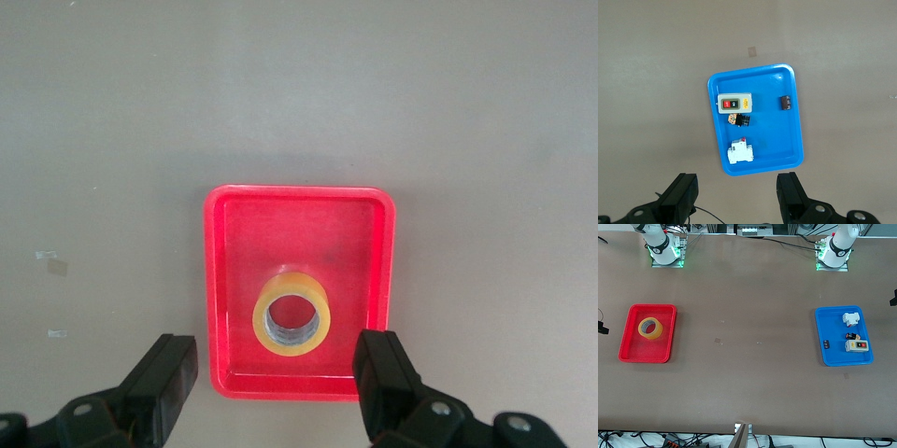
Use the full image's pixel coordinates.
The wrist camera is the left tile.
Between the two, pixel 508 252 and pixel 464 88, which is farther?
pixel 508 252

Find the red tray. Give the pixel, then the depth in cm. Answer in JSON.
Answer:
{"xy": [234, 281], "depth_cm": 54.9}

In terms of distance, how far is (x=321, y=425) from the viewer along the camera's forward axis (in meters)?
0.600

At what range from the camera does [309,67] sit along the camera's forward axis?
0.488m

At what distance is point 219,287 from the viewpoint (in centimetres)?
53.5

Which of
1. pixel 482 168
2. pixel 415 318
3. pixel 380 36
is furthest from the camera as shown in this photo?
pixel 415 318

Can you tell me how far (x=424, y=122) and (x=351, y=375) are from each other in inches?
15.82

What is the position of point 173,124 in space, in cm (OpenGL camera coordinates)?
(-17.8, 14.2, -50.6)

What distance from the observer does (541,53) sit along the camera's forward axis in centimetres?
47.9

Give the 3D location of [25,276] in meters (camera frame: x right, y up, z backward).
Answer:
(-0.428, -0.080, -0.554)

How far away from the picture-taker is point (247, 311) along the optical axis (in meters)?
0.559

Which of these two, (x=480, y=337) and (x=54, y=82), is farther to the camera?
(x=480, y=337)

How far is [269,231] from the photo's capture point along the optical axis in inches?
20.97

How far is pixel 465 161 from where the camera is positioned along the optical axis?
0.509 metres

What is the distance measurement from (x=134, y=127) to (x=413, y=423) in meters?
0.519

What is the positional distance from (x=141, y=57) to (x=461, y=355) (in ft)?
2.120

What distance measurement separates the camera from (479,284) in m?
0.545

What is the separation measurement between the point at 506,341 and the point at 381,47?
479 millimetres
